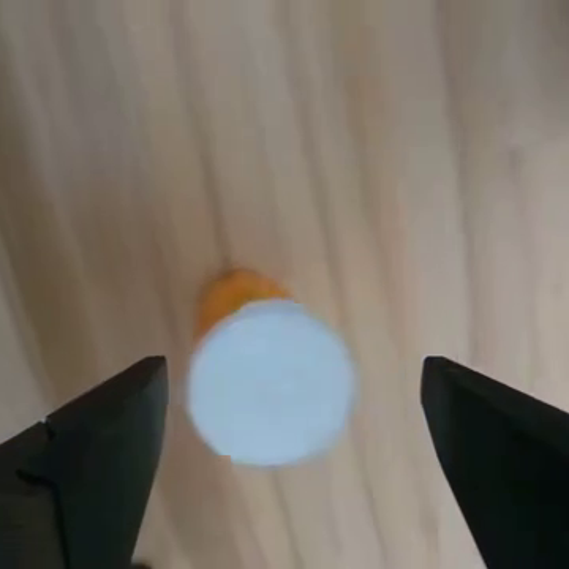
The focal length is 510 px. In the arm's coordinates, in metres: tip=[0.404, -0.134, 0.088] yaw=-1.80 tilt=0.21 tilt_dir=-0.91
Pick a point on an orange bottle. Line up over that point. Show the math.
Orange bottle: at (269, 380)
Where the gripper would land: (282, 339)
Error right in the image: about -0.003 m
Error up in the image: about -0.011 m
Image right, in the arm's axes = (cos(yaw), sin(yaw)) = (cos(-1.80), sin(-1.80)) = (-0.227, -0.974)
Image up, in the arm's axes = (-sin(yaw), cos(yaw)) = (0.974, -0.227)
Move = error right * image right + error up * image up = -0.003 * (-0.227, -0.974) + (-0.011) * (0.974, -0.227) = (-0.010, 0.005) m
New position = tip + move = (0.404, -0.134) + (-0.010, 0.005) = (0.394, -0.129) m
Length of the move = sqrt((-0.010)^2 + 0.005^2) = 0.011 m
Lined up already (within 0.02 m)? 0.011 < 0.02, so yes
